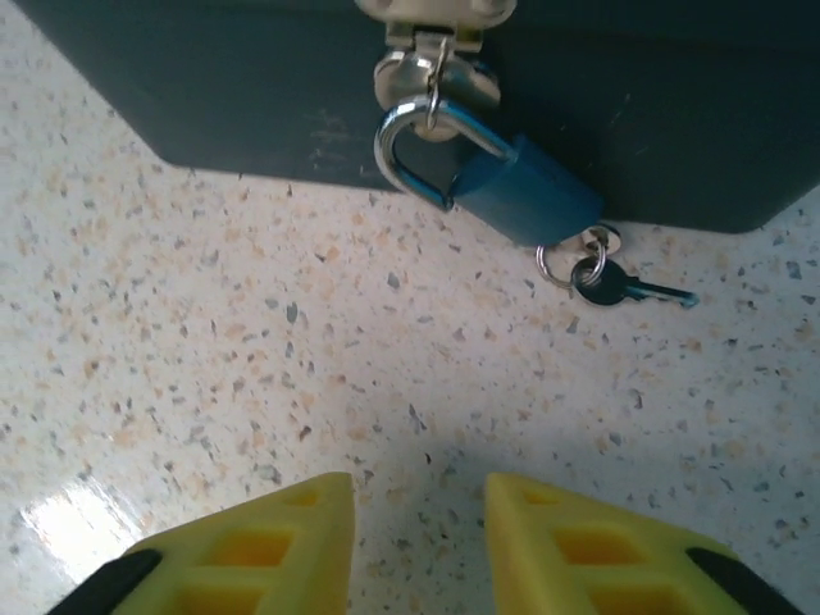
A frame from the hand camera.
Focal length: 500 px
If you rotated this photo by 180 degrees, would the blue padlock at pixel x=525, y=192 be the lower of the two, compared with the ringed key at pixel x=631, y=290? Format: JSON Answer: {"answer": "yes"}
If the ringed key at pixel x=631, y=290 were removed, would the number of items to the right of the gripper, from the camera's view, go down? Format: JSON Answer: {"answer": "yes"}
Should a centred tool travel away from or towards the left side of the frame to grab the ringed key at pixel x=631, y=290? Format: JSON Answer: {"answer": "away from"}
